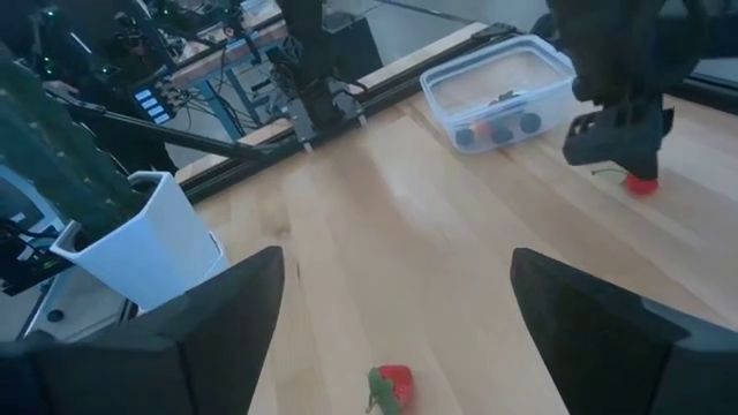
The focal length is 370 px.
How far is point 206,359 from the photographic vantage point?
2.55 inches

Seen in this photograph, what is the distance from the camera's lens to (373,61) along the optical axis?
2.67 metres

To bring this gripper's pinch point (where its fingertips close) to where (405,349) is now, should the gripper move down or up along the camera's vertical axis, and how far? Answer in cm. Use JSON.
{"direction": "down", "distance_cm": 10.6}

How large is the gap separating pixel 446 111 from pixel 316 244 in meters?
0.29

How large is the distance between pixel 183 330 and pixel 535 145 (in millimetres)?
467

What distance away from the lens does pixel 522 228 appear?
369 millimetres

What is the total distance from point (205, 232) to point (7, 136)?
0.21 metres

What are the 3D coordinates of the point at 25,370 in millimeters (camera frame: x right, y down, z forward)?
(-31, 15, 34)

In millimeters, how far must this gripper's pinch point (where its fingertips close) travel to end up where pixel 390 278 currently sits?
282

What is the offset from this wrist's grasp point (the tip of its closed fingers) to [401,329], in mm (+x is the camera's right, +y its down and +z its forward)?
(19, 93, 227)

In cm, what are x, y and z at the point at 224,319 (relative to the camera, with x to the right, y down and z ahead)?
(-2.8, 2.2, 7.1)

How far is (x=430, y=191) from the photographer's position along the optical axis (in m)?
0.46

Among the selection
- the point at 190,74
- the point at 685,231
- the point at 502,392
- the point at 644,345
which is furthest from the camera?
the point at 190,74

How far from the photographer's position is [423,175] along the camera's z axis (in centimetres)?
49.1

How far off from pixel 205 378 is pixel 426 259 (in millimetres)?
334

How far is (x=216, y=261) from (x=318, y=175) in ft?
0.66

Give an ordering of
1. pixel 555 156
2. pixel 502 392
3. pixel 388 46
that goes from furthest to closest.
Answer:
pixel 388 46
pixel 555 156
pixel 502 392

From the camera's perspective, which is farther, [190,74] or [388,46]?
[388,46]

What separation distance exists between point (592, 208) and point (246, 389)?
1.210 feet

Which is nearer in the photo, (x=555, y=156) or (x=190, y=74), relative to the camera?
(x=555, y=156)

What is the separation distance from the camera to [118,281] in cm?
39.9

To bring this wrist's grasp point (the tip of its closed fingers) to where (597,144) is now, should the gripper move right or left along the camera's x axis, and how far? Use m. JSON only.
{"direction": "right", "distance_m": 0.149}

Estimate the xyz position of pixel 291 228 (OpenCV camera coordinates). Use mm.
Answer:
(-107, 32, 512)

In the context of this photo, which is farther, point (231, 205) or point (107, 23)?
point (107, 23)

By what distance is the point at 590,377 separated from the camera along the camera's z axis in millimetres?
76

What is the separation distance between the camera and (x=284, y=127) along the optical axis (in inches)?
30.81

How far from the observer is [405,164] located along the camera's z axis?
1.728ft
